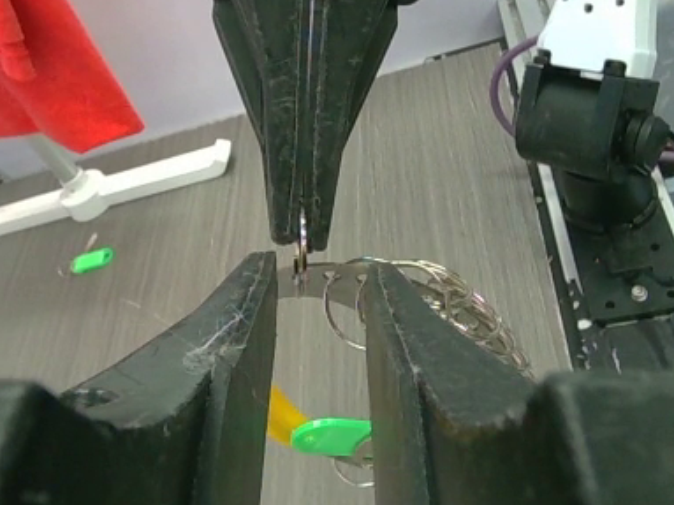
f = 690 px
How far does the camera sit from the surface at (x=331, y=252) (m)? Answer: Close to 0.613 meters.
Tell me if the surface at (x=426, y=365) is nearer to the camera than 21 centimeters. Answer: yes
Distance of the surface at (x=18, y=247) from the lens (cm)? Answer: The camera is 78.6 centimeters from the surface at (x=18, y=247).
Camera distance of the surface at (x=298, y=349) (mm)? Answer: That's 566 millimeters.
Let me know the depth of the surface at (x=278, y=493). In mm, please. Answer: 499 millimeters or so.
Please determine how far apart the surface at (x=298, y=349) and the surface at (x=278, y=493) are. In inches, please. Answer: 4.5 inches or so.
